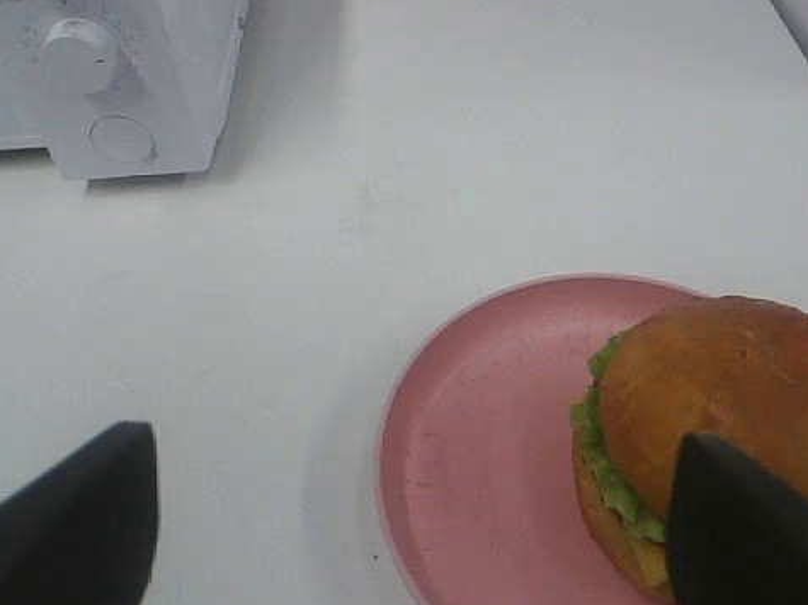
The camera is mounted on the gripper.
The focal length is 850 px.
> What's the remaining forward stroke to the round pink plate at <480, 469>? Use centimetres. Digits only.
21.2
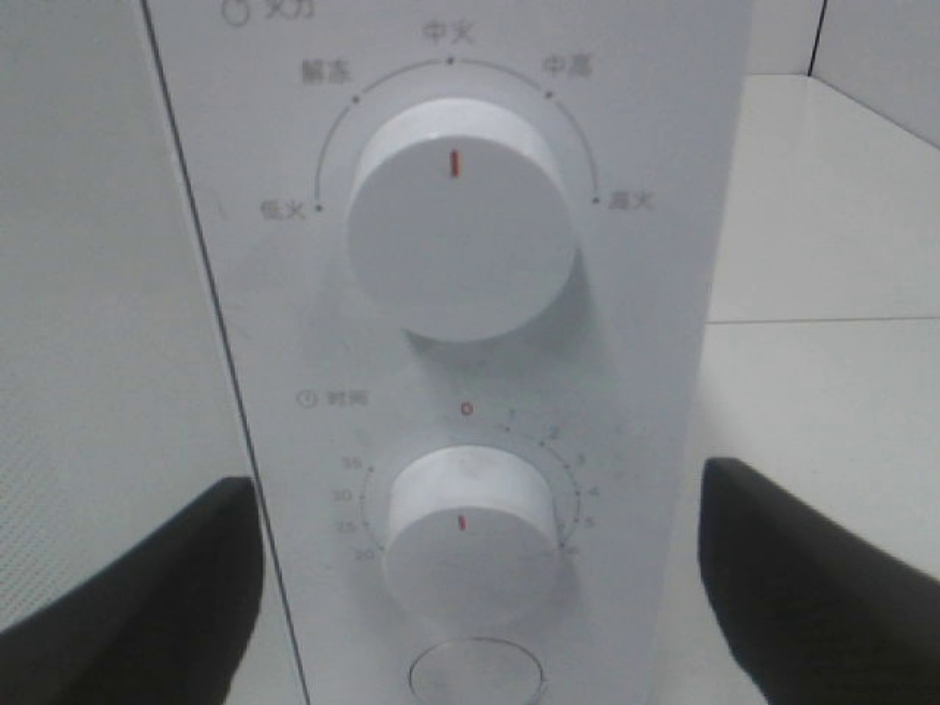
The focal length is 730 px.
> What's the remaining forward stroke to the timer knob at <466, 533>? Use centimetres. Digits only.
2.0
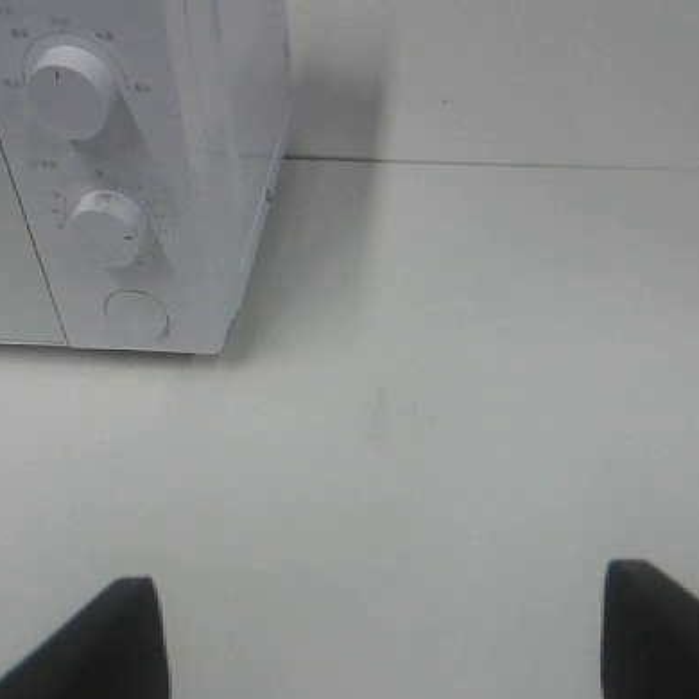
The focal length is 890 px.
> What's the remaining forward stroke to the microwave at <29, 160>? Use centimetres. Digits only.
35.6
